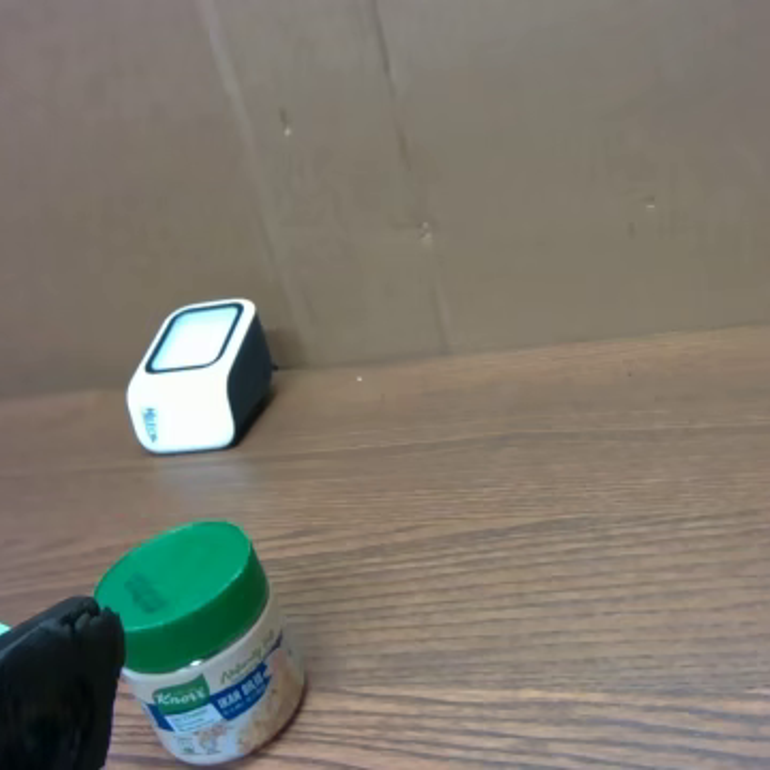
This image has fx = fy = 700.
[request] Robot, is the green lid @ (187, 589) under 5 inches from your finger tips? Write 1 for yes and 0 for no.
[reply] 0
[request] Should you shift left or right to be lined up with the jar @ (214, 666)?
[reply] left
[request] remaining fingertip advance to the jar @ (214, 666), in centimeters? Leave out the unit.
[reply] 12.9
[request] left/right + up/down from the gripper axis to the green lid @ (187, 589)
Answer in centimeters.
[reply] 11.8 left, 12.0 down
